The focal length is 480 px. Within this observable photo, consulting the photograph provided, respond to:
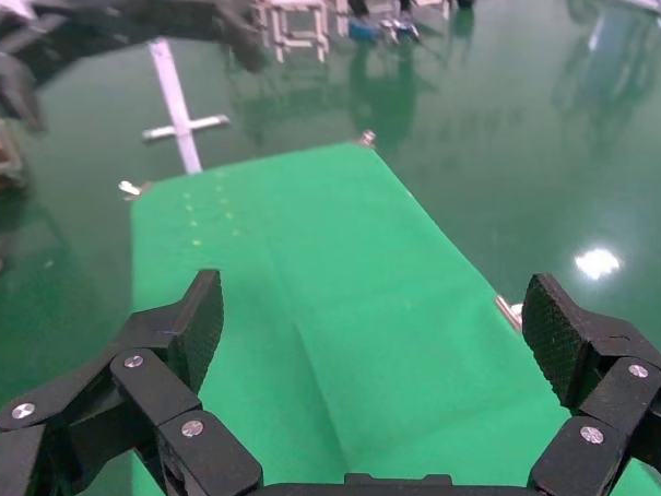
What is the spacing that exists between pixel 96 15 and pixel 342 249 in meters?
0.624

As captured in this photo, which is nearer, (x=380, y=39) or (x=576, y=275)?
(x=576, y=275)

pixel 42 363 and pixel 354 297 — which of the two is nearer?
pixel 354 297

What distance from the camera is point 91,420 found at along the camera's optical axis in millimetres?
93

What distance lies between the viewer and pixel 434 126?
2287mm

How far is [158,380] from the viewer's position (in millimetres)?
96

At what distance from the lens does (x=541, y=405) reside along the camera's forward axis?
586 mm

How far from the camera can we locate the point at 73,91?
9.444ft

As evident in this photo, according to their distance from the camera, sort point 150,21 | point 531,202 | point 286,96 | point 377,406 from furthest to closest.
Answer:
1. point 286,96
2. point 531,202
3. point 377,406
4. point 150,21

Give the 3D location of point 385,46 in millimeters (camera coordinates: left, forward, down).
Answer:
(-362, 3139, -1323)

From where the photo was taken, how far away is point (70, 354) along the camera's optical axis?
4.521 feet

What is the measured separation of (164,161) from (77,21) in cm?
198.4

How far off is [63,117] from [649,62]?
317.1 cm

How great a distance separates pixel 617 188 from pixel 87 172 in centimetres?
220.1

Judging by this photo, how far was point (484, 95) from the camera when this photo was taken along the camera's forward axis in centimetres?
244.8

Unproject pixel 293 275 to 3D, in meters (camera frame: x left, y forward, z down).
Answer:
(0.063, 0.824, 0.048)

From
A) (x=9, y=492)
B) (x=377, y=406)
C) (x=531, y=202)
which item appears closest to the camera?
(x=9, y=492)

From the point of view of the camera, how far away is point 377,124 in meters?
2.374

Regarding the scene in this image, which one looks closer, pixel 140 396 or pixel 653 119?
pixel 140 396

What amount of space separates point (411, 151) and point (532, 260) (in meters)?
0.832

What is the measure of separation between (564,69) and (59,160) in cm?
261.8

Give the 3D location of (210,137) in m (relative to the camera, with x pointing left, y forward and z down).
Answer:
(0.612, 2.469, -0.566)

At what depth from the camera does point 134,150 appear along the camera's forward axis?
224.4 centimetres
